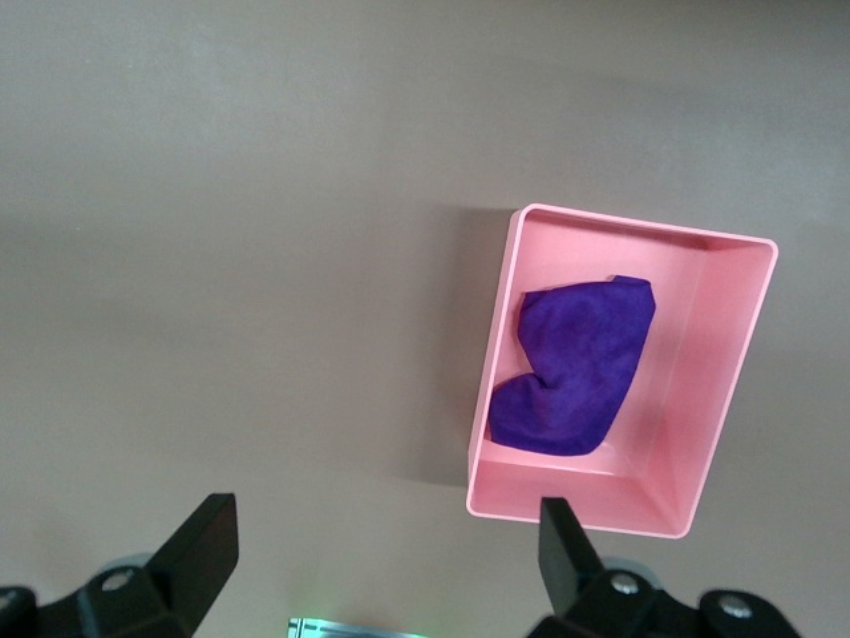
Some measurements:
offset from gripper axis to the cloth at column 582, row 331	18.1cm to the right and 0.3cm up
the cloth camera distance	55.6cm
